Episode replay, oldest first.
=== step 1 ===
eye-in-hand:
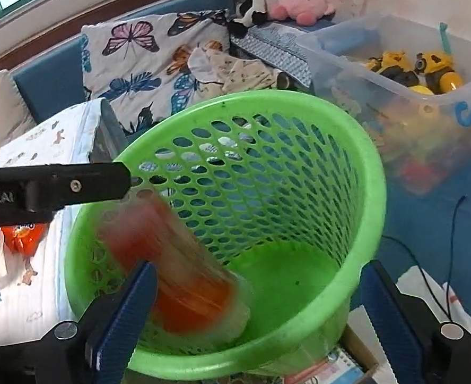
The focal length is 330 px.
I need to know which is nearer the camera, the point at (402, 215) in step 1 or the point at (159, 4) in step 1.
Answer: The nearer one is the point at (402, 215) in step 1.
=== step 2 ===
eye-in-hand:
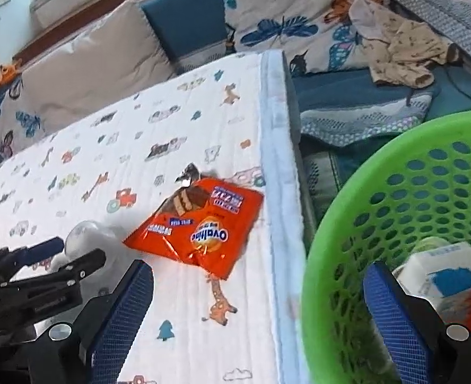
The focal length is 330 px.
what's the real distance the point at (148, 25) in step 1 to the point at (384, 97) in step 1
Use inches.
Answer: I'd say 36.9 inches.
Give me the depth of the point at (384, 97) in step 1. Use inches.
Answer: 21.2 inches from the camera.
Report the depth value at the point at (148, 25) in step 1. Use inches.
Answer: 43.0 inches from the camera.
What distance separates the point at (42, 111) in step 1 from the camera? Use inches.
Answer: Somewhere near 45.5 inches.
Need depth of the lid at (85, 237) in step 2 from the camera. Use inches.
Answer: Roughly 11.3 inches.
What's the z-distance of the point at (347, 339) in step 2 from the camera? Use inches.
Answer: Roughly 8.0 inches from the viewpoint.
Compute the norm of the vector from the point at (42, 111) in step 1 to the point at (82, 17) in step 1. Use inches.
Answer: The distance is about 20.2 inches.
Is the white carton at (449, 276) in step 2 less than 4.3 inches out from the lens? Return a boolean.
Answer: false
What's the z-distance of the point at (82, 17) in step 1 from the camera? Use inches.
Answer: Approximately 50.3 inches.
